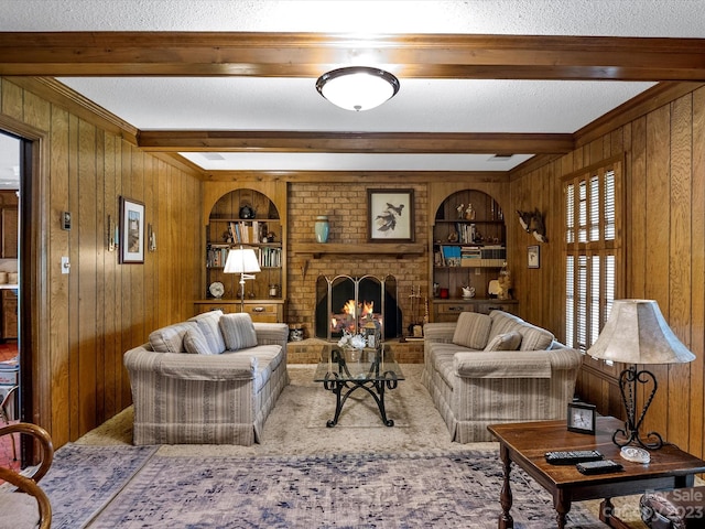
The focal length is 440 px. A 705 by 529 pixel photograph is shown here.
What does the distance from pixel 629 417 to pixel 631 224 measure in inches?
82.2

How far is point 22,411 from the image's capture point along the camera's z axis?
295cm

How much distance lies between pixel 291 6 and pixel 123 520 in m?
2.69

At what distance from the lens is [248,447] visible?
3.21m

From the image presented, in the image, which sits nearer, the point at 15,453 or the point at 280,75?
the point at 280,75

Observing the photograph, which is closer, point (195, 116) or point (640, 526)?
point (640, 526)

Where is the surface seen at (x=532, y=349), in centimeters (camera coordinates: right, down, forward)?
(140, 66, 343)

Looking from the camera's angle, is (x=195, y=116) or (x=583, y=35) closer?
(x=583, y=35)

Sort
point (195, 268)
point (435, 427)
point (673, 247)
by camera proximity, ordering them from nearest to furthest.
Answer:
point (673, 247) < point (435, 427) < point (195, 268)

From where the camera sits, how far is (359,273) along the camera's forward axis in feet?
20.4

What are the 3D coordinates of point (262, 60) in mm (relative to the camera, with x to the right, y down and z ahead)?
(-485, -1103, 2391)

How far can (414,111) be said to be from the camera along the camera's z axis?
3615 millimetres

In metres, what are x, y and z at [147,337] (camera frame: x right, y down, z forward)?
(-2.07, 0.74, 4.46)

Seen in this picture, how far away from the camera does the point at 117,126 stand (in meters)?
3.84

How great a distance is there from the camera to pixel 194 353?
3.38 meters

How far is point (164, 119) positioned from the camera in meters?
3.84

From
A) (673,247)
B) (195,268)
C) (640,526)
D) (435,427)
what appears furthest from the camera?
(195,268)

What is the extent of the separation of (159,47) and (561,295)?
13.8 feet

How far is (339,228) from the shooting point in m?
6.25

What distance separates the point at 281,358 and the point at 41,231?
2.36 metres

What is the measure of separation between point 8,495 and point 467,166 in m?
5.43

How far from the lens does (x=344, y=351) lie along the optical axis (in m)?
4.60

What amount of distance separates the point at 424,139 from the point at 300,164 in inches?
75.7
